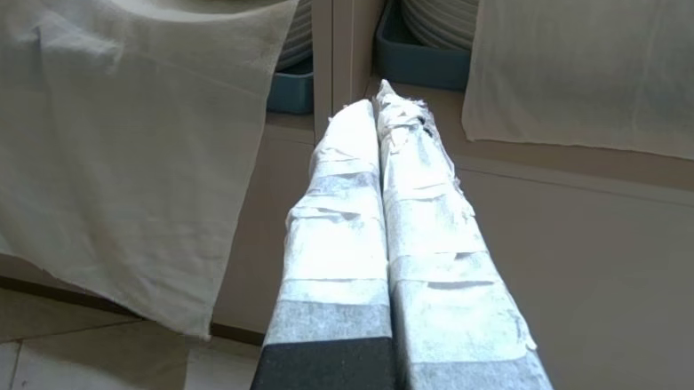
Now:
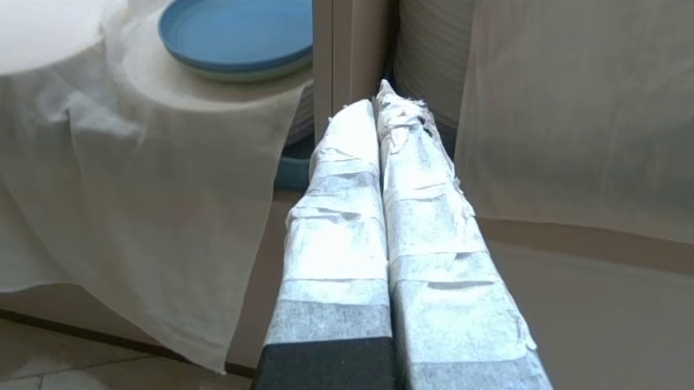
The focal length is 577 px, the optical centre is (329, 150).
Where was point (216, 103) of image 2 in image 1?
[202, 14]
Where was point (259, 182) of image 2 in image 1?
[250, 101]
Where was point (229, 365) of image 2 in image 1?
[215, 326]
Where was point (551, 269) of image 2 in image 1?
[579, 197]
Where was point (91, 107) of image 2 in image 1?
[64, 26]
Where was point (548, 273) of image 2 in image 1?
[576, 202]
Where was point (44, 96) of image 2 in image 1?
[13, 15]
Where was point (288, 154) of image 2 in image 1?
[283, 70]
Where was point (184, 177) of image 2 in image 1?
[166, 100]
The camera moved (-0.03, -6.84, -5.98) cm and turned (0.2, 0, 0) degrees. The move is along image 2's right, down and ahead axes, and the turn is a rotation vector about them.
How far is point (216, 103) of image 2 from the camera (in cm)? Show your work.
Same point in image 1: (202, 14)
Lens distortion: small
With the camera's turn undone = (202, 14) rotated by (-0.2, 0, 0) degrees = (202, 16)
Disparity in y = 16 - 103 = -87 px
Pixels from centre = 16 - 150 = -134 px
Depth = (focal length × move down - pixels from centre × move ahead) / disparity = (577 × (-6.84) - (-134) × (-5.98)) / (-87) = (-3946.68 - 801.32) / (-87) = -4748 / (-87) = 54.6 cm
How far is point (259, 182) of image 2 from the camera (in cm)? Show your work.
Same point in image 1: (250, 101)
Lens distortion: small
With the camera's turn undone = (250, 101) rotated by (-0.2, 0, 0) degrees = (250, 103)
Disparity in y = 103 - 182 = -79 px
Pixels from centre = 103 - 150 = -47 px
Depth = (focal length × move down - pixels from centre × move ahead) / disparity = (577 × (-6.84) - (-47) × (-5.98)) / (-79) = (-3946.68 - 281.06) / (-79) = -4227.74 / (-79) = 53.5 cm
